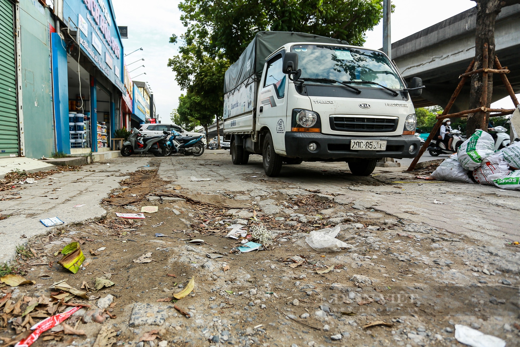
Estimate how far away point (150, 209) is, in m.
3.338
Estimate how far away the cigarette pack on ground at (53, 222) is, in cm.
260.4
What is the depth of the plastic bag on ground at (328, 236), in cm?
233.6
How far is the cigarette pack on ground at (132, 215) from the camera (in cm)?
308.2
